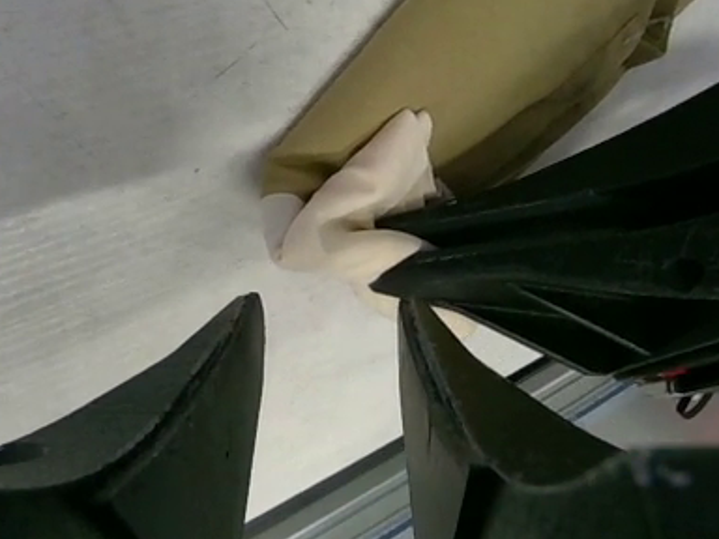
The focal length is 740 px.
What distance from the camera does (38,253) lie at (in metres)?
0.164

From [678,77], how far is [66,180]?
221 millimetres

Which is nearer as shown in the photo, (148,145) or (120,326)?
(148,145)

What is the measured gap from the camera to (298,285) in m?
0.225

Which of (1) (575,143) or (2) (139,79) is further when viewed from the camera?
(1) (575,143)

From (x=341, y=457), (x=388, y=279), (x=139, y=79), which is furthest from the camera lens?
(x=341, y=457)

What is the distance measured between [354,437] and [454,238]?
136mm

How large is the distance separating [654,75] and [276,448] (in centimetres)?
19.4

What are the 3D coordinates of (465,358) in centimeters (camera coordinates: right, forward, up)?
(1.5, 10.9, -1.3)

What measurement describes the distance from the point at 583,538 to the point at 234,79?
0.141m

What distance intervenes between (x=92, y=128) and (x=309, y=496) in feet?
0.716

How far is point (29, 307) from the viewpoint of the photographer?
0.566ft

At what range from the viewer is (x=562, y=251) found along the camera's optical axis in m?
0.186

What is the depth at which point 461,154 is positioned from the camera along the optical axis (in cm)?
21.7

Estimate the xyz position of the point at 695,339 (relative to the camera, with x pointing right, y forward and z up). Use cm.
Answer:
(8.8, 19.3, -1.8)

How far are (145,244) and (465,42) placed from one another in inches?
3.77

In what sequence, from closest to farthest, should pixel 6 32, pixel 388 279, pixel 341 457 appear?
pixel 6 32 → pixel 388 279 → pixel 341 457

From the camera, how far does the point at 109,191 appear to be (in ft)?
0.539

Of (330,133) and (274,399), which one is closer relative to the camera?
(330,133)

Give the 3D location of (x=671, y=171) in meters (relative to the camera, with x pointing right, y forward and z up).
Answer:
(0.077, 0.180, 0.024)

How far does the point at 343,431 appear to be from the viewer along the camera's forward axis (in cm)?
30.2

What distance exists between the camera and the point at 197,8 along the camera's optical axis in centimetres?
14.7

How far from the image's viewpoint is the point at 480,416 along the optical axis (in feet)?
0.285
